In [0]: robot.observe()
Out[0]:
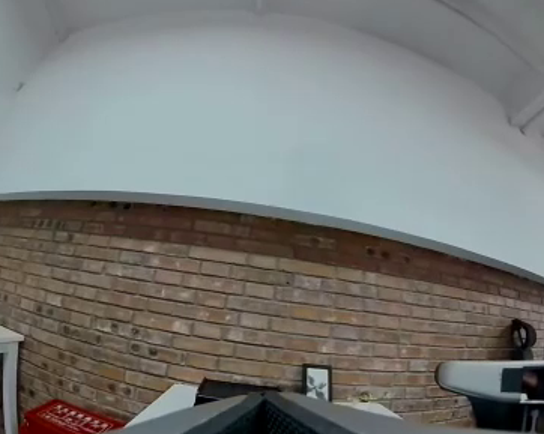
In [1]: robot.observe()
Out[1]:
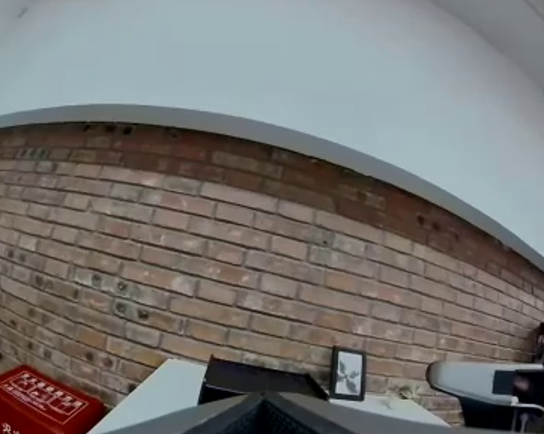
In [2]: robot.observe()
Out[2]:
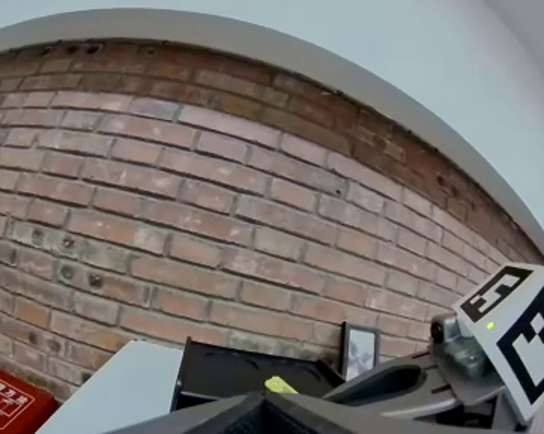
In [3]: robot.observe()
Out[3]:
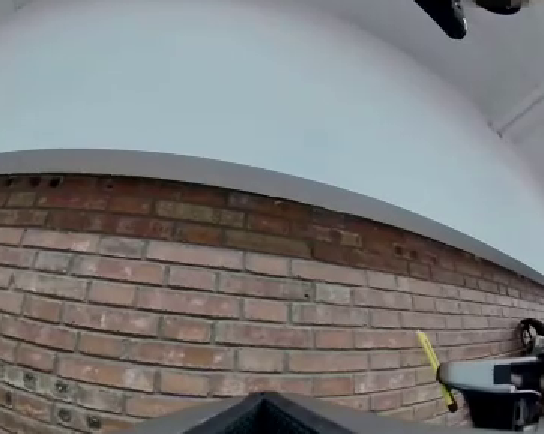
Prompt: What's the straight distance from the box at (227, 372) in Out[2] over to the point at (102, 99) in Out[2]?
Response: 65.2 centimeters

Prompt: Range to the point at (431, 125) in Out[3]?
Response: 92.0 centimeters

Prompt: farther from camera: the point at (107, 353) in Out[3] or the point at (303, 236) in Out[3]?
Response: the point at (303, 236) in Out[3]

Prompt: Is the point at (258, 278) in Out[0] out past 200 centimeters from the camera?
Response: no

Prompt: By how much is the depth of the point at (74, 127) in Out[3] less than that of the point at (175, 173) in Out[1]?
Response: 24.9 centimeters

